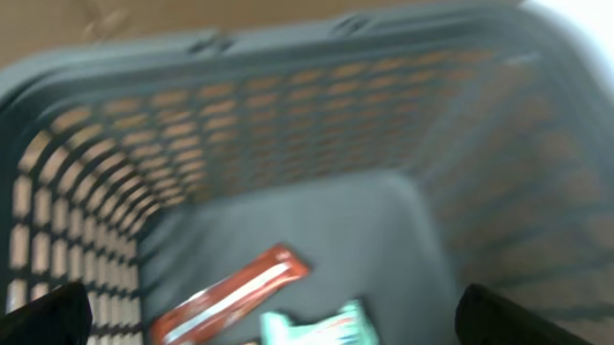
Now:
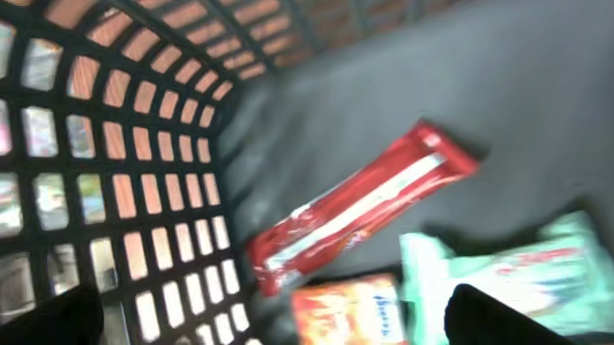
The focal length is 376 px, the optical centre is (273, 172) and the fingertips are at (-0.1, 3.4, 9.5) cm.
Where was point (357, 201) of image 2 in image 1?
[237, 289]
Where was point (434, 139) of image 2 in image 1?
[285, 253]
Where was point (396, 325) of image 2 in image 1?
out of view
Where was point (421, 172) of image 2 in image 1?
[277, 273]
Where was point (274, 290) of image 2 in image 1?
out of view
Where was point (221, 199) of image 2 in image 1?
[138, 285]
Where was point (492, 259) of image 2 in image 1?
[314, 326]
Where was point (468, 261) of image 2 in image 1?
[301, 328]
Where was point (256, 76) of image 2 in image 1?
[177, 204]
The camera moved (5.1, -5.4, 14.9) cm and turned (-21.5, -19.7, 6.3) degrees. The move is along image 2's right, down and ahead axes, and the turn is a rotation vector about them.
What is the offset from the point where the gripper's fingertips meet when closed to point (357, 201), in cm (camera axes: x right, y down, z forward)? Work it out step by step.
Same point in image 1: (237, 289)
Lens distortion: small
Without the rotation = (237, 289) rotated by (21.5, 19.7, -6.3) degrees = (374, 140)
Disparity in y = 140 - 201 = -61 px
Pixels from centre = 140 - 172 = -32 px
Depth = (focal length * move down - pixels from centre * move ahead) / disparity = (376 * (-5.4) - (-32) * 14.9) / (-61) = (-2030.4 - (-476.8)) / (-61) = -1553.6 / (-61) = 25.5 cm
Right of the camera = (x - centre x) * depth / focal length = (357 - 273) * 25.5 / 376 = 5.7 cm
Down from the camera = (y - centre y) * depth / focal length = (201 - 172) * 25.5 / 376 = 2.0 cm
From the fingertips = (right, down, depth) - fingertips = (5.7, 2.0, 25.5) - (-0.1, 3.4, 9.5) = (5.8, -1.4, 16.0) cm
If I closed now, would that point be between the fingertips? no
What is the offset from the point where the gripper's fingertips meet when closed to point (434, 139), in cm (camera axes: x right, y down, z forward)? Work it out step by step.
Same point in image 1: (285, 253)
Lens distortion: small
Without the rotation = (285, 253) rotated by (21.5, 19.7, -6.3) degrees = (423, 100)
Disparity in y = 100 - 139 = -39 px
Pixels from centre = 100 - 172 = -72 px
Depth = (focal length * move down - pixels from centre * move ahead) / disparity = (376 * (-5.4) - (-72) * 14.9) / (-39) = (-2030.4 - (-1072.8)) / (-39) = -957.6 / (-39) = 24.6 cm
Right of the camera = (x - centre x) * depth / focal length = (434 - 273) * 24.6 / 376 = 10.5 cm
Down from the camera = (y - centre y) * depth / focal length = (139 - 172) * 24.6 / 376 = -2.2 cm
From the fingertips = (right, down, depth) - fingertips = (10.5, -2.2, 24.6) - (-0.1, 3.4, 9.5) = (10.6, -5.6, 15.1) cm
If I closed now, would that point be between the fingertips? no
